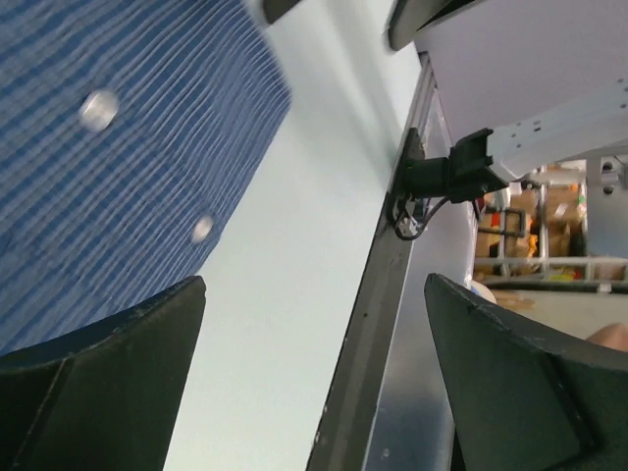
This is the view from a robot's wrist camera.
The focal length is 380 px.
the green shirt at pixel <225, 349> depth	green shirt not visible
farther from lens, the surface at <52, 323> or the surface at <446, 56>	the surface at <446, 56>
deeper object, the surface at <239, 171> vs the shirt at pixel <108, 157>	the surface at <239, 171>
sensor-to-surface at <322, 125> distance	40.6 cm
